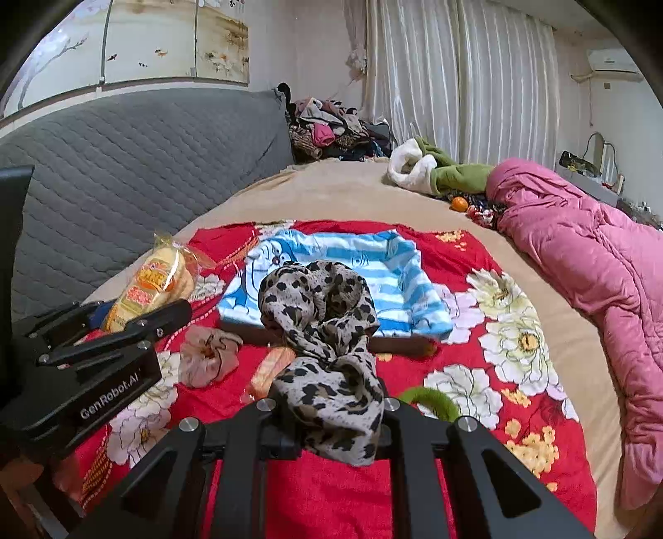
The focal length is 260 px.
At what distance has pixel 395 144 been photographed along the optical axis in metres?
2.15

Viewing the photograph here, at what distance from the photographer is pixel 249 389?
0.27 meters

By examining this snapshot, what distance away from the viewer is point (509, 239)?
619 millimetres

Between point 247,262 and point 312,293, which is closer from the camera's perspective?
point 312,293

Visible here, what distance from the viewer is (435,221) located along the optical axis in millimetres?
722

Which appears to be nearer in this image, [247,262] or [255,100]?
[247,262]

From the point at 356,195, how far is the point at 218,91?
1016 mm

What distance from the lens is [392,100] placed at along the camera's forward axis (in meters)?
1.93

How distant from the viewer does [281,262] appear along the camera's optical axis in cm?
51.4

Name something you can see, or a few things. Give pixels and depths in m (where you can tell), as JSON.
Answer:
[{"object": "orange snack wrapper", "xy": [269, 369]}, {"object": "beige scrunchie", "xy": [209, 358], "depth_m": 0.300}, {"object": "leopard-print scarf", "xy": [327, 340], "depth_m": 0.100}]

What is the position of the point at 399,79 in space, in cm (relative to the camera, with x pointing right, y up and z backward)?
(68.3, 204.5, -177.3)

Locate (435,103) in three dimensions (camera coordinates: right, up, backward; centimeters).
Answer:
(101.9, 179.8, -180.4)

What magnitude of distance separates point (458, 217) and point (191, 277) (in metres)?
0.84

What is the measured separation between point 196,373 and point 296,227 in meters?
0.47

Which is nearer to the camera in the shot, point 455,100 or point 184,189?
point 184,189

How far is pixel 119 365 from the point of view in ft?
0.24

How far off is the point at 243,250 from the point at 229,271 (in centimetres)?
8.8

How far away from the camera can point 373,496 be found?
178mm
